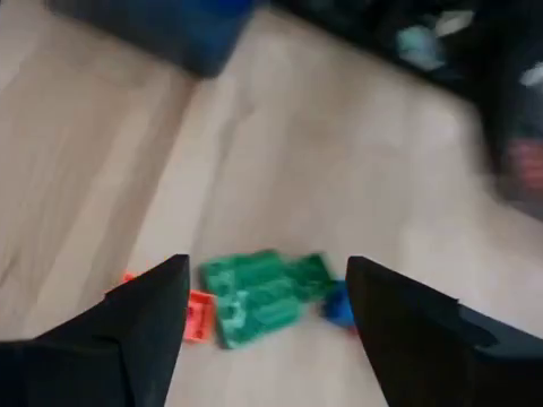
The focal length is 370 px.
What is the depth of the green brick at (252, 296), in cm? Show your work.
True size ≈ 6.1 cm
Opposite edges: (239, 254), (265, 334)
Size in pixels = √((265 − 239)² + (334 − 254)²) = 84 px
Depth = focal length × true size / size in pixels = 370 × 6.1 / 84 = 26.9 cm
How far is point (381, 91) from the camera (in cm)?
42.4
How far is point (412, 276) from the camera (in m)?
0.343
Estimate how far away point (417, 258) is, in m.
0.354
